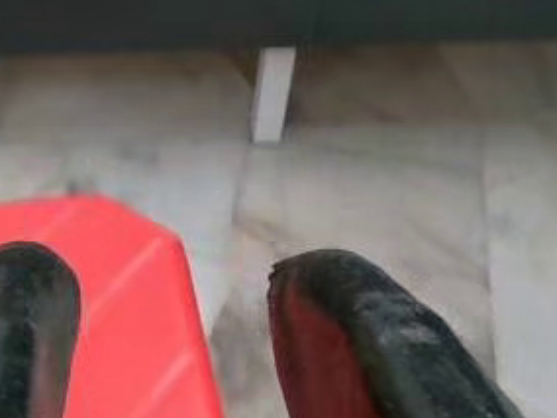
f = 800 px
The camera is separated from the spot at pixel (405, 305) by 8 centimetres.
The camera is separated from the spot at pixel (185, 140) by 107 centimetres.
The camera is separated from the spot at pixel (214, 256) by 95 centimetres.
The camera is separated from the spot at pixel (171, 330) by 35 centimetres.
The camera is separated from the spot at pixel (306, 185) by 104 centimetres.
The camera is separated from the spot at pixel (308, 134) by 111 centimetres.
